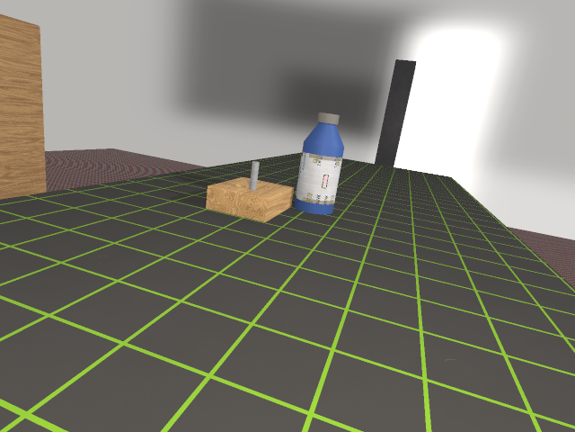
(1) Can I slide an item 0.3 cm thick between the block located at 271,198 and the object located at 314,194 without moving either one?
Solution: yes
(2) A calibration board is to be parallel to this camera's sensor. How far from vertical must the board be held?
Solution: 15 deg
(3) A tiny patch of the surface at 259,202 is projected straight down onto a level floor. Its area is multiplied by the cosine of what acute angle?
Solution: 89 deg
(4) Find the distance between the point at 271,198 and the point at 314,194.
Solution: 8.7 cm
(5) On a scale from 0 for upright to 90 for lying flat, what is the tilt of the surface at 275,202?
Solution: 0 deg
